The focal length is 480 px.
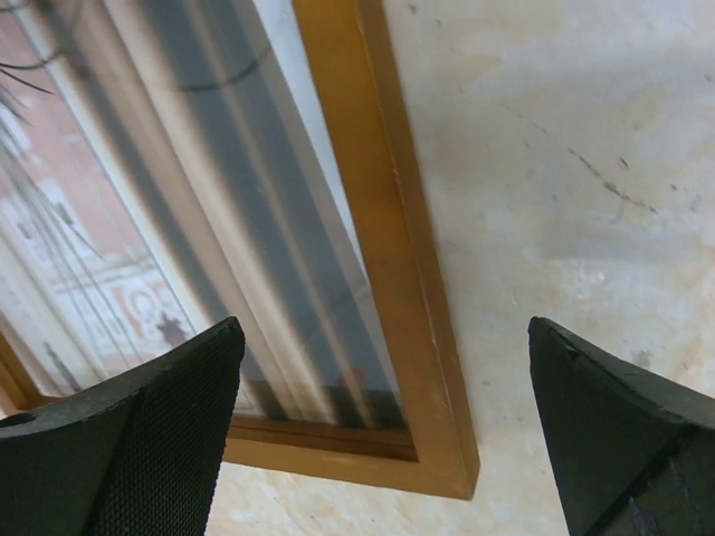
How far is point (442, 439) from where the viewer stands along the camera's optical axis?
0.200 meters

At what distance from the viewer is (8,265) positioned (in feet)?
1.004

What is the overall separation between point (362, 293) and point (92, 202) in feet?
0.477

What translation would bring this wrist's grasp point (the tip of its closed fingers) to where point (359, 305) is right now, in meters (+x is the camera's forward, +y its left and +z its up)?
(0.053, 0.008, 0.004)

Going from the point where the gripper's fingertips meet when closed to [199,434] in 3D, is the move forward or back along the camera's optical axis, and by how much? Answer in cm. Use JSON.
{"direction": "back", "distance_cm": 3.4}

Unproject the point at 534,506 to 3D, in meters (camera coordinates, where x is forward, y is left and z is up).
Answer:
(0.223, -0.084, -0.113)

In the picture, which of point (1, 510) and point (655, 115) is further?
point (655, 115)

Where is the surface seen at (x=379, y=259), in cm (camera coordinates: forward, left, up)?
(17.5, -0.8, 0.3)

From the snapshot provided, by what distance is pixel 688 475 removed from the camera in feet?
0.220

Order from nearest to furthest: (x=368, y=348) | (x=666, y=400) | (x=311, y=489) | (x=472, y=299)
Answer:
(x=666, y=400), (x=472, y=299), (x=368, y=348), (x=311, y=489)

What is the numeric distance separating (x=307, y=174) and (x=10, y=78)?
152mm

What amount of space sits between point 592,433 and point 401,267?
8.8 centimetres

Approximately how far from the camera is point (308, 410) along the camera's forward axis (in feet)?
0.818

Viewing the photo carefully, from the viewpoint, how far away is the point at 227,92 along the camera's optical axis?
0.180 m

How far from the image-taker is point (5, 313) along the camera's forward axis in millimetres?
337

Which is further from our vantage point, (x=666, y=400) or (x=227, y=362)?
(x=227, y=362)

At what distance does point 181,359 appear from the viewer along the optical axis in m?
0.111

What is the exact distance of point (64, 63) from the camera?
0.675 ft

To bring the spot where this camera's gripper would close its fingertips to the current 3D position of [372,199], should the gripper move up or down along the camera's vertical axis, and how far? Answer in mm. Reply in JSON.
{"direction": "up", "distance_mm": 43}

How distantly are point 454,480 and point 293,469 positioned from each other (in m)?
0.093

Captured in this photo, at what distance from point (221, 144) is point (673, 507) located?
0.180 m

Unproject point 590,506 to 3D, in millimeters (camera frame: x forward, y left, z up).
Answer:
(99, -50, -51)

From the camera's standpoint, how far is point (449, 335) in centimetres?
19.1

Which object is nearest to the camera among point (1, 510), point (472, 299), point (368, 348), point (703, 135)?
point (1, 510)

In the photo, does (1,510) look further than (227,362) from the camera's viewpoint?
No

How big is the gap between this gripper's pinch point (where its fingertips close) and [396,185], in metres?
0.048

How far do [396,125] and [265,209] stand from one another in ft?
0.227
